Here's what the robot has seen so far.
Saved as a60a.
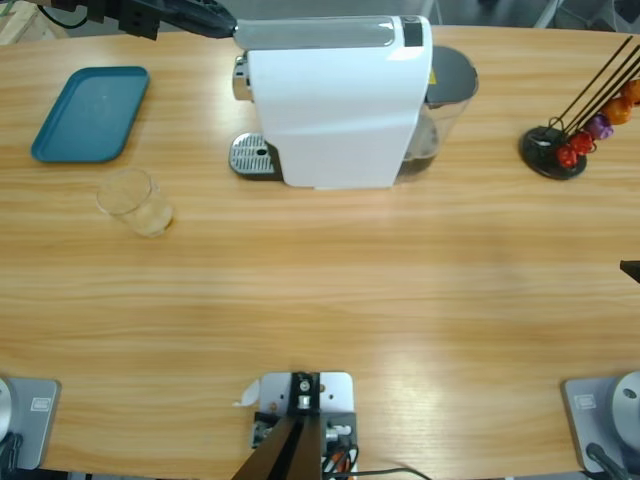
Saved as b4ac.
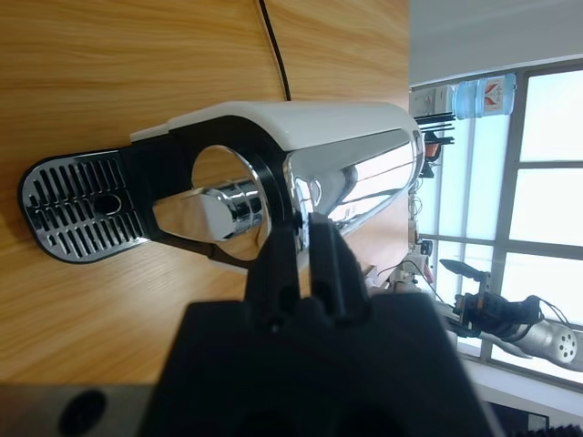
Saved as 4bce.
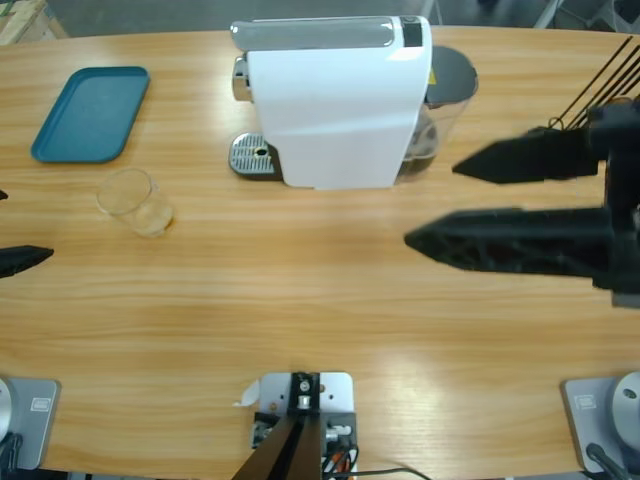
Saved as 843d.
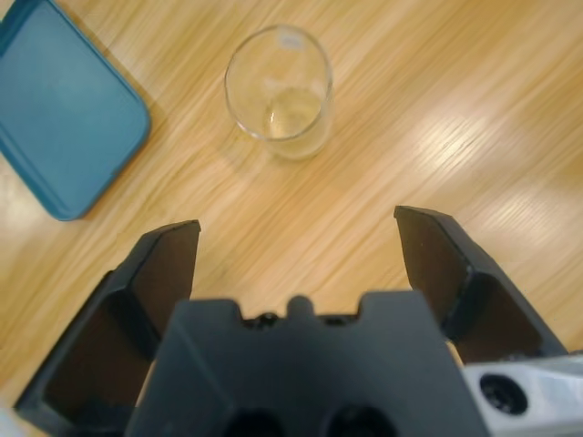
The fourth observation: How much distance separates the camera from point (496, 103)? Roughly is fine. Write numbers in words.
Two hundred twenty-eight millimetres

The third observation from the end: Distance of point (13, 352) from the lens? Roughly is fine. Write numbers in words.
Two hundred five millimetres

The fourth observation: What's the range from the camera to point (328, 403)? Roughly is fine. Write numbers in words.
Forty-one millimetres

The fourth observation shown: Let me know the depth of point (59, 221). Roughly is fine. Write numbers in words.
Three hundred twelve millimetres

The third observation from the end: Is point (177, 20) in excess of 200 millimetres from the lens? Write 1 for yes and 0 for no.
1

